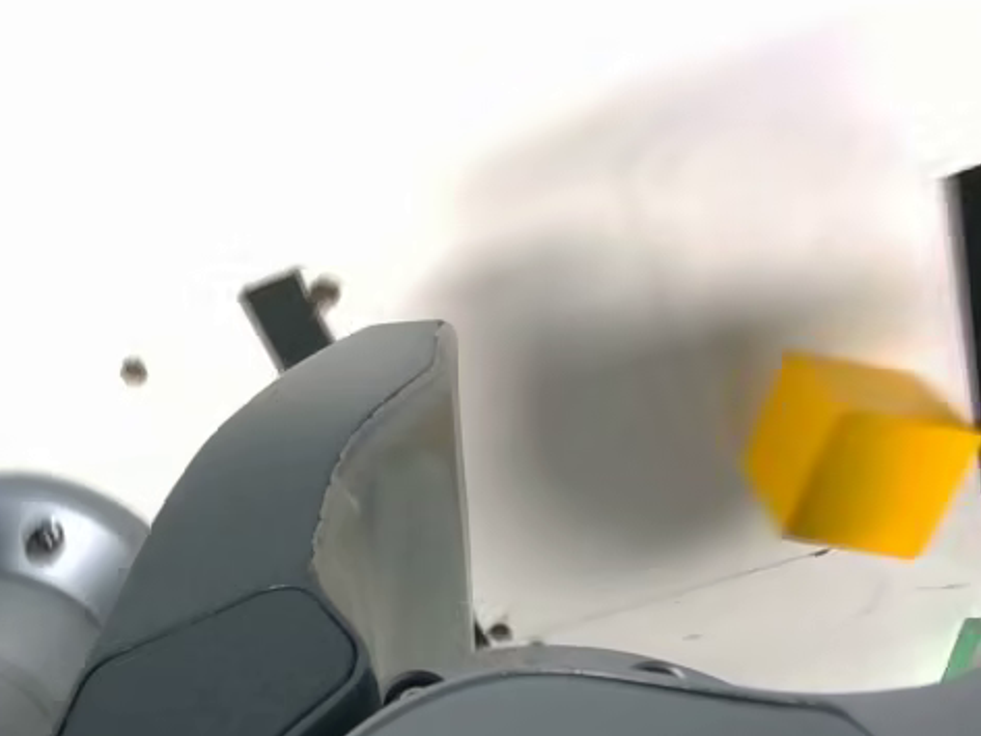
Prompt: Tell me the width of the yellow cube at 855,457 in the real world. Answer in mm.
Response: ~56 mm

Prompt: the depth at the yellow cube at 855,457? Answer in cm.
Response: ~20.6 cm

